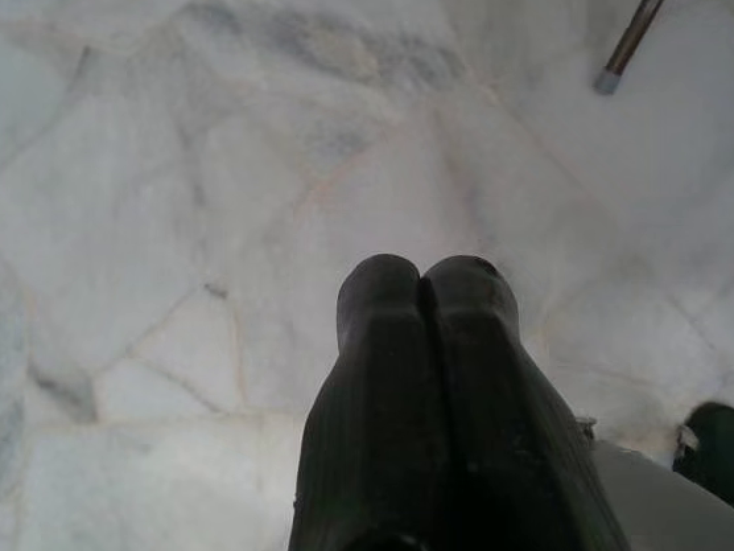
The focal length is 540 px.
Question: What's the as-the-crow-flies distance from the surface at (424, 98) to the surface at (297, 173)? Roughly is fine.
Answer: Looks like 183 millimetres.

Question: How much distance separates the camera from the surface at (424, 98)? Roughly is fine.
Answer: It's 651 millimetres away.

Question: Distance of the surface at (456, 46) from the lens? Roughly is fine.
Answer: 649 millimetres.

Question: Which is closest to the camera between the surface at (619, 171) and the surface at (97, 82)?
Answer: the surface at (619, 171)

